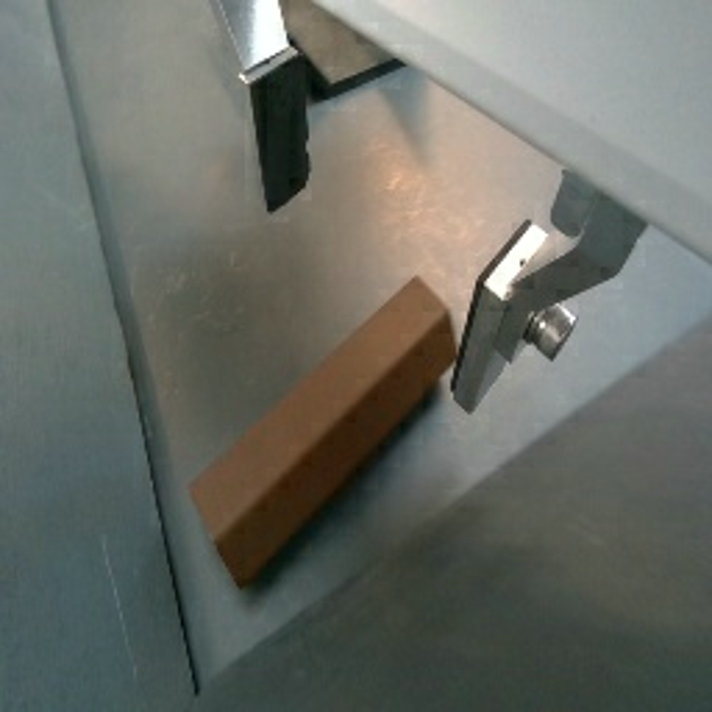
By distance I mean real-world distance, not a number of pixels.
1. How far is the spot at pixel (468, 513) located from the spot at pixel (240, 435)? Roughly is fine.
9 cm.
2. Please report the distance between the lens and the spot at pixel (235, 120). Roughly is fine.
27 cm.
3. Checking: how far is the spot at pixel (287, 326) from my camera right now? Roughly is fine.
20 cm.
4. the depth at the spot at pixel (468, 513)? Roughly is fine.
14 cm.
